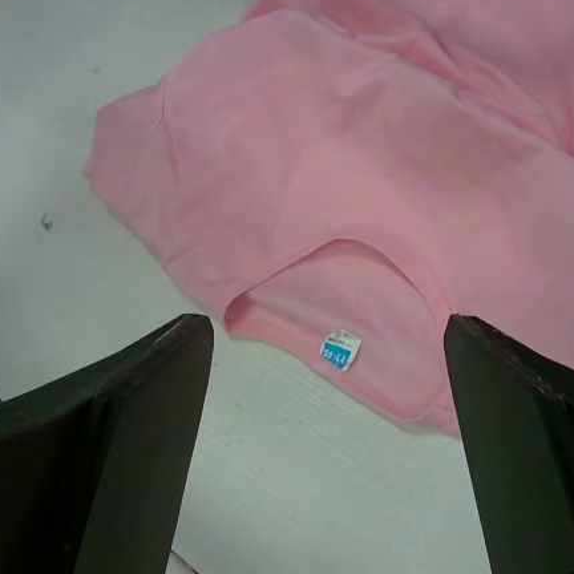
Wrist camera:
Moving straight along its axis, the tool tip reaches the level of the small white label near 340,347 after 11.2cm.
